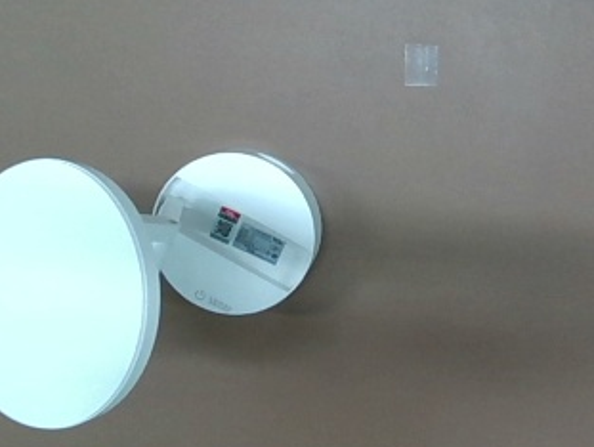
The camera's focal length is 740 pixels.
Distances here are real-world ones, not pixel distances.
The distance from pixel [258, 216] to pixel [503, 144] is 18.5 cm.
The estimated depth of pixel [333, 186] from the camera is 55.2 cm.
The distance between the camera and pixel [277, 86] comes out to 54.6 cm.
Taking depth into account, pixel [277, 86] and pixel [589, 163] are 23.5 cm apart.
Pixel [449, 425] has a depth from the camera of 56.8 cm.
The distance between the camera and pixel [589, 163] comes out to 52.0 cm.
